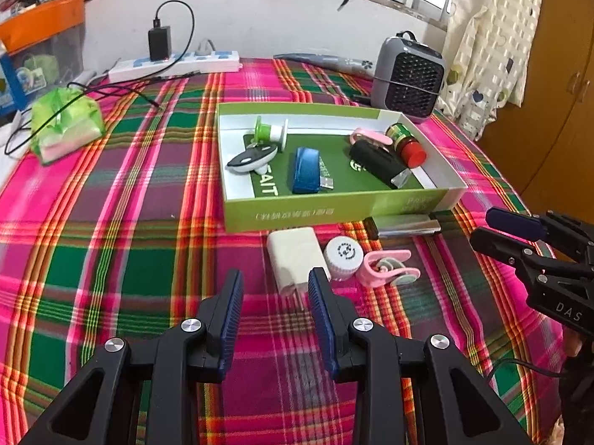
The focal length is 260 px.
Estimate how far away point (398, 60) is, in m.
0.290
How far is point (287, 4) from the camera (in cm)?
50.4
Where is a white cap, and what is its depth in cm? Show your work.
Position in the image: (343, 255)
Opposite edges: (336, 236), (351, 276)
Size in pixels = sqrt((351 - 336)**2 + (276 - 236)**2) = 43 px
Actual size ~ 2.9 cm
Distance from the camera = focal length * actual size / size in pixels = 260 * 2.9 / 43 = 17.5 cm
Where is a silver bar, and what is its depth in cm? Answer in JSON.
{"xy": [403, 225], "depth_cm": 20.2}
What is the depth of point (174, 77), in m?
0.398
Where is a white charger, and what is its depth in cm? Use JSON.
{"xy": [294, 255], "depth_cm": 16.1}
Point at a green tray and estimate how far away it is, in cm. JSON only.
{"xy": [338, 209], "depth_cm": 19.0}
